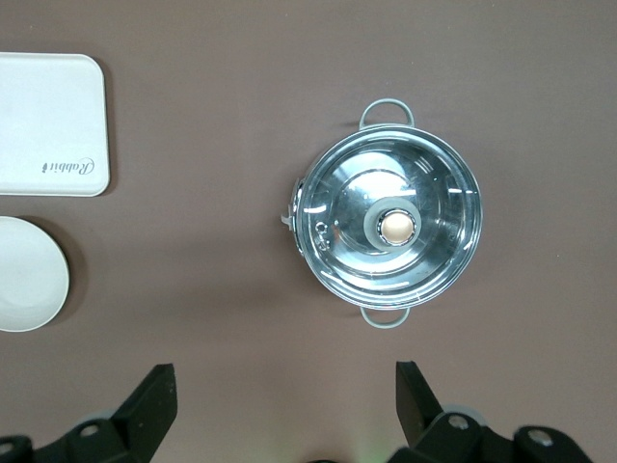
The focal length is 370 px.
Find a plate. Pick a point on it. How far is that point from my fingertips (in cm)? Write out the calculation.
Where the fingertips would meet: pixel (286, 369), depth ≈ 16.4 cm
Plate: pixel (33, 262), depth ≈ 63.4 cm
Ahead = object depth − fingertip depth = 63.4 − 16.4 = 47.0 cm
Right of the fingertips ≈ -46.6 cm
Down from the fingertips ≈ -0.9 cm
Total distance = √(ahead² + right² + down²) = √(47.0² + (-46.6)² + (-0.9)²) = 66.2 cm
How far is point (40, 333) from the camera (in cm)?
65.7
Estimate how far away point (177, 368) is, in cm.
66.2
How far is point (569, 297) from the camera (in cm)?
62.8
